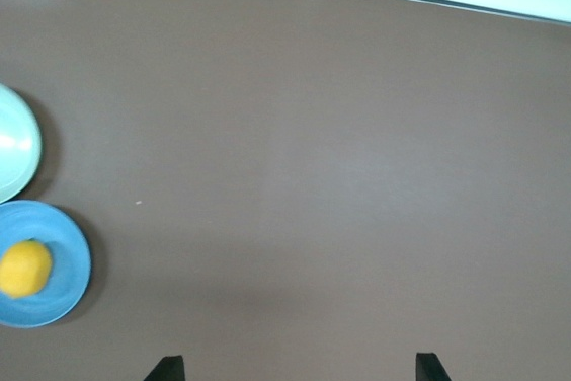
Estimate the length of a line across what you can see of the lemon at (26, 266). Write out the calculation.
True size: about 8.3 cm
Edges: (26, 240), (26, 296)
Size in pixels = 296 - 240 = 56 px
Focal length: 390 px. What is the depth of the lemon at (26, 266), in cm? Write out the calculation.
Distance from the camera = focal length * true size / size in pixels = 390 * 8.3 / 56 = 57.8 cm
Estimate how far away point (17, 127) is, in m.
0.600
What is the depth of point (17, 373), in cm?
63.5
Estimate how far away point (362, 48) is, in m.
0.626
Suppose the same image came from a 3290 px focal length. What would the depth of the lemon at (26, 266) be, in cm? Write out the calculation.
Distance from the camera = focal length * true size / size in pixels = 3290 * 8.3 / 56 = 487.6 cm
